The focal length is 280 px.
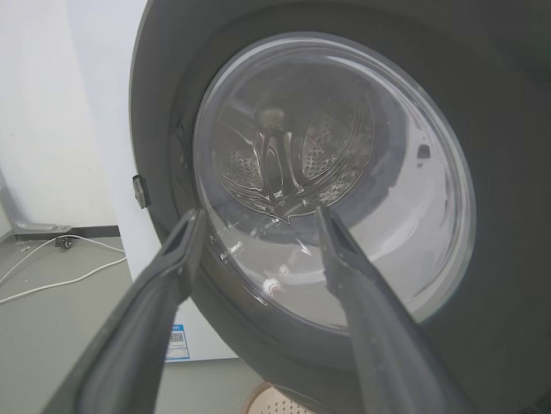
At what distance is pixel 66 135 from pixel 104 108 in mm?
725

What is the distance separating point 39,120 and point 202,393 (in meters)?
0.967

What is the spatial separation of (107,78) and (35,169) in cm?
87.3

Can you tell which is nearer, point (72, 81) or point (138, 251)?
point (138, 251)

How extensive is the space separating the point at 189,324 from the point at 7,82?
37.55 inches

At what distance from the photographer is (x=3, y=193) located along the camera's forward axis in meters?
0.956

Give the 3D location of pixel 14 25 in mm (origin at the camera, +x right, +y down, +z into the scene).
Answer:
(-769, -533, 745)

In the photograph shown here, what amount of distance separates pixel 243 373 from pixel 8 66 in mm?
1109

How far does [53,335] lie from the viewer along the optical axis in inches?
27.78

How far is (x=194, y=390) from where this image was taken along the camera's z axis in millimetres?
588

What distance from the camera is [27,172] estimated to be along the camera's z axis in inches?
37.48

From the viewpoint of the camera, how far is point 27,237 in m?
1.048

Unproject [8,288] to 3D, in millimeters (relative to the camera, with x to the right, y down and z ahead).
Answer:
(-853, 261, 847)

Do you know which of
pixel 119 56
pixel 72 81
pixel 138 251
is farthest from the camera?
pixel 72 81

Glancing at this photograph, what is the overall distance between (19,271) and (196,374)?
784 millimetres

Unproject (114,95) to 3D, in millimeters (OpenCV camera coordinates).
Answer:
(-217, -150, 363)

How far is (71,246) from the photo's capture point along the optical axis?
1048 millimetres

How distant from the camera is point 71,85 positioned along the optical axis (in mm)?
838

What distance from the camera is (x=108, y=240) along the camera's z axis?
1.091m

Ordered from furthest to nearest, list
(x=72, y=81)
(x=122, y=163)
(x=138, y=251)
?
(x=72, y=81)
(x=138, y=251)
(x=122, y=163)

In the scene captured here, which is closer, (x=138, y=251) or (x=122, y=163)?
(x=122, y=163)

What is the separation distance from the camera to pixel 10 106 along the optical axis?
33.31 inches
